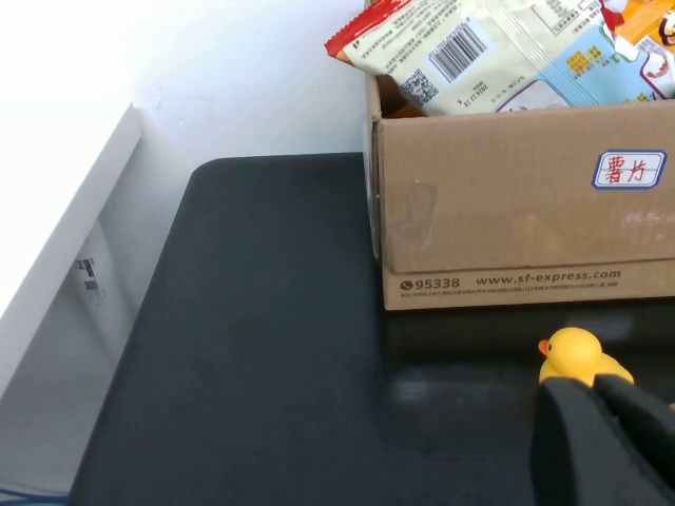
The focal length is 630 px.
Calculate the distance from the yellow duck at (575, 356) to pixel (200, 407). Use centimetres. Approximately 21.5 cm.
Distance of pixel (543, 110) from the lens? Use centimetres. 33.9 cm from the camera.
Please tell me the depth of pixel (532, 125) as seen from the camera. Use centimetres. That's 34.1 cm.
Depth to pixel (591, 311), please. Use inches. The camera is 16.6 in from pixel (591, 311).
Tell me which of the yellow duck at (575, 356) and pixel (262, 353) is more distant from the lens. Probably pixel (262, 353).
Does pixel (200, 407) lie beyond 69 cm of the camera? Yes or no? no
